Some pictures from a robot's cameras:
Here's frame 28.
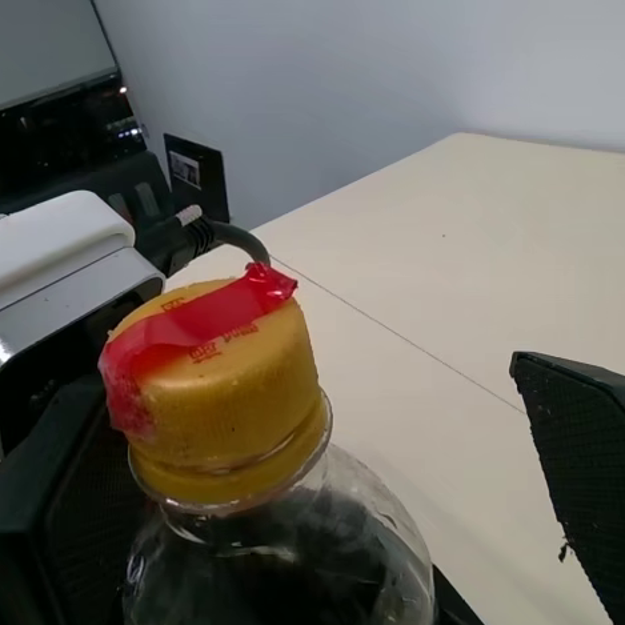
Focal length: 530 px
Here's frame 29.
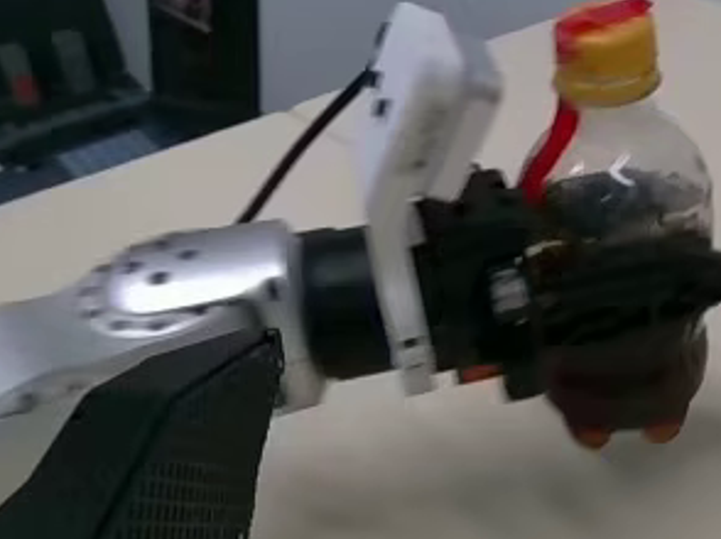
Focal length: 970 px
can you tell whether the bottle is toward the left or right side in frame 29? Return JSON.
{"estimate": "right"}
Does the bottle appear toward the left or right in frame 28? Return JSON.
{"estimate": "left"}
